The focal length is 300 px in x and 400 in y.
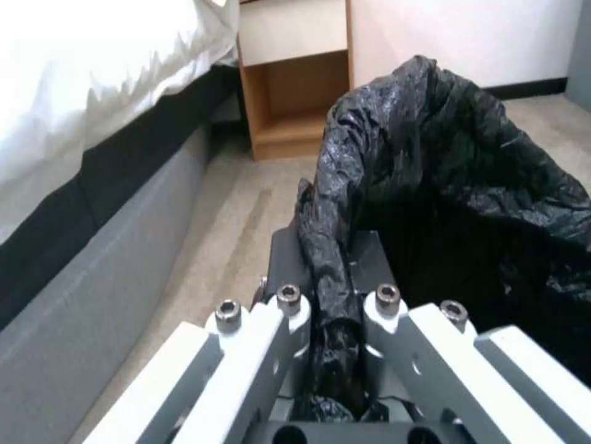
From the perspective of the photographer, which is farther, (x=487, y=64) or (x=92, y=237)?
(x=487, y=64)

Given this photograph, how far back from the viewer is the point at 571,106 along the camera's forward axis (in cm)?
111.0

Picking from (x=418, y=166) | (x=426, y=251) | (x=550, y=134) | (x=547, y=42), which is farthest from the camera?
(x=547, y=42)

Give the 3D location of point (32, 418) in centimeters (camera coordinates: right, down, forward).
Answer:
(-37.1, 20.4, 41.9)

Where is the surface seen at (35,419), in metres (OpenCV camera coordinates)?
(-0.371, 0.206, 0.423)

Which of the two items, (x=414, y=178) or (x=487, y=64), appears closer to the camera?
(x=414, y=178)

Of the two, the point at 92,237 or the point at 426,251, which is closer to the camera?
the point at 426,251

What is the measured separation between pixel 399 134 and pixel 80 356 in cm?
56.0

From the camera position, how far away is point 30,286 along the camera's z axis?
0.429m

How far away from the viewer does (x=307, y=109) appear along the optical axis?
1.325 meters

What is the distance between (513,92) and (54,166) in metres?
1.501

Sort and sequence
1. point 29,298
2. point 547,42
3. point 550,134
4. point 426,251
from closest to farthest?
1. point 426,251
2. point 29,298
3. point 550,134
4. point 547,42

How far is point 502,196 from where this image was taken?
172 millimetres

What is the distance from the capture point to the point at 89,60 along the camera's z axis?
45.5cm

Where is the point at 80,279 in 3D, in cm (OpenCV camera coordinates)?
(-34.9, 6.7, 48.1)

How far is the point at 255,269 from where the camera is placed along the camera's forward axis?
0.727 m

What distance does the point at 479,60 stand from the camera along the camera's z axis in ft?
3.943

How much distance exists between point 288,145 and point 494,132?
1011 mm

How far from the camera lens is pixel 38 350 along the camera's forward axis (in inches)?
16.52

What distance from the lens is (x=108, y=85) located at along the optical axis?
48.7 cm

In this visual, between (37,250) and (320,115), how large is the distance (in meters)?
0.995

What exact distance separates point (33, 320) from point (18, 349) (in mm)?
33

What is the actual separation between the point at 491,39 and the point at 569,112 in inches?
13.31
